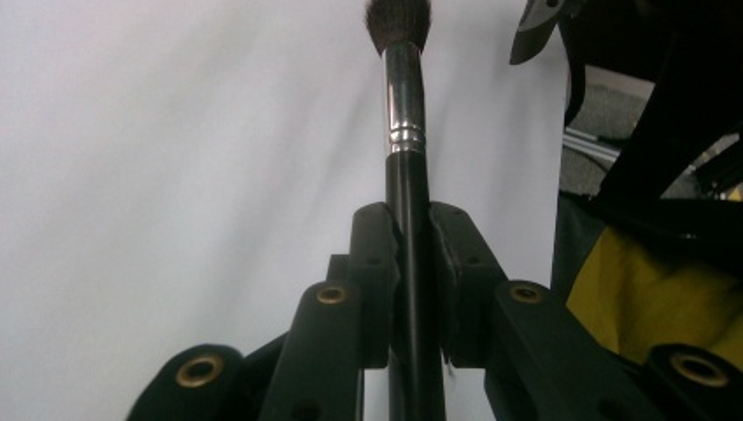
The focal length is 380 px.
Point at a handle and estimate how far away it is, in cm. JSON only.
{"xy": [407, 290], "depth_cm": 8.3}
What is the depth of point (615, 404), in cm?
4.4
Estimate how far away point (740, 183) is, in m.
1.03
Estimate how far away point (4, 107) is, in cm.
20.9
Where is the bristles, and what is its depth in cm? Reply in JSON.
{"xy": [398, 23], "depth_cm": 12.1}
